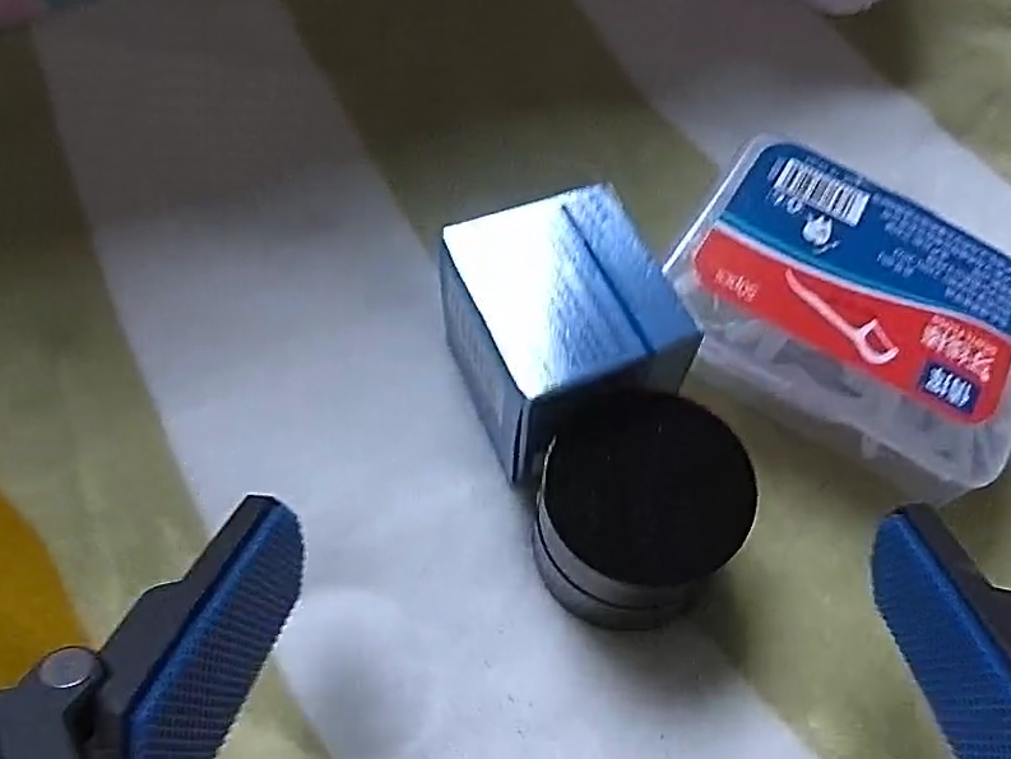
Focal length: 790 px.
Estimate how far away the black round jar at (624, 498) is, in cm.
12.7
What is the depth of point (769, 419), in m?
0.154
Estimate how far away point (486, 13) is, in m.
0.197
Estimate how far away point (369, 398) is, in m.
0.149
